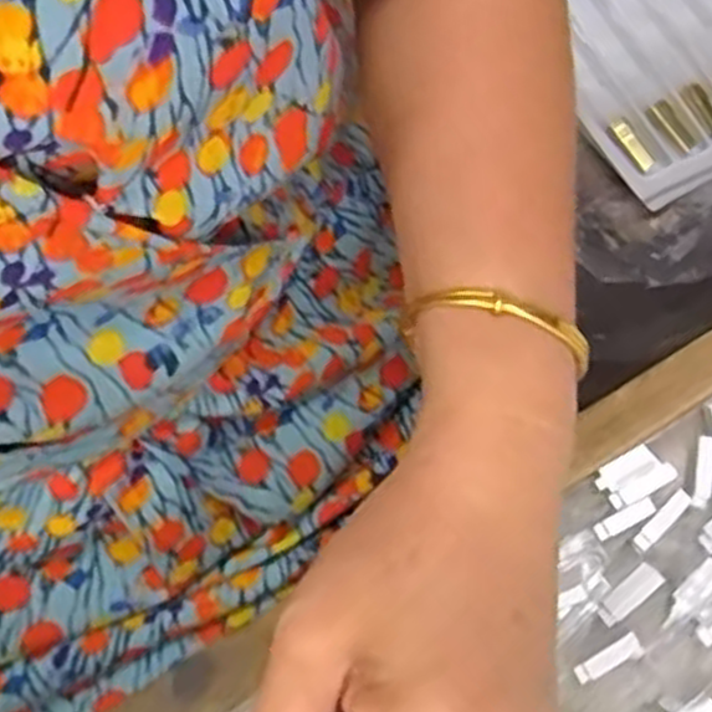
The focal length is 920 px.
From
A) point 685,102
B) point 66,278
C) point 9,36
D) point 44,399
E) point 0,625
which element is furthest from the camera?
point 685,102

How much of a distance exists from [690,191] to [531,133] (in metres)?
0.347

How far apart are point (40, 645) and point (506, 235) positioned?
0.248 m

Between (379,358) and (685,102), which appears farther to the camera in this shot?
(685,102)

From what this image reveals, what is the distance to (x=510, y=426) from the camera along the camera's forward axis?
250mm

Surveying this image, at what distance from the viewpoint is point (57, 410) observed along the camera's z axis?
27.9cm

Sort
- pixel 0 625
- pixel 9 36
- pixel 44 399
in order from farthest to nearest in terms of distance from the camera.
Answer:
1. pixel 0 625
2. pixel 44 399
3. pixel 9 36

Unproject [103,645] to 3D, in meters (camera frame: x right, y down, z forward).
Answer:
(-0.095, 0.109, 0.399)

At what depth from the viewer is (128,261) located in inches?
9.95

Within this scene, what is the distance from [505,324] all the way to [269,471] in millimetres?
163

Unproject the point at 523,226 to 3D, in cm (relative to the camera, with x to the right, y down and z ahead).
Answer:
(5.2, -4.0, 27.8)

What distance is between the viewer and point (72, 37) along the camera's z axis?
0.189 m

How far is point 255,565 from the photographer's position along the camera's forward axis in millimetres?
411

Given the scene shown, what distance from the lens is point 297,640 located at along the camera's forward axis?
24.1 cm

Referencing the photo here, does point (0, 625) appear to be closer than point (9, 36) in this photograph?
No

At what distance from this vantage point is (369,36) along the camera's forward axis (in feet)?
1.034

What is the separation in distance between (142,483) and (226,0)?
0.688 feet

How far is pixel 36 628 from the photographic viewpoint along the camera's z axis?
0.393 meters

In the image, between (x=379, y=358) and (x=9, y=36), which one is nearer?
(x=9, y=36)

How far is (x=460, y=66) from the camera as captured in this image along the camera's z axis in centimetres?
28.9

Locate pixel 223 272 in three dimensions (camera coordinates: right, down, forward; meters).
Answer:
(-0.042, -0.028, 0.305)

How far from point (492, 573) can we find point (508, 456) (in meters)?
0.030

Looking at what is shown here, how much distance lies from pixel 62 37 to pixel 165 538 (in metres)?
0.236
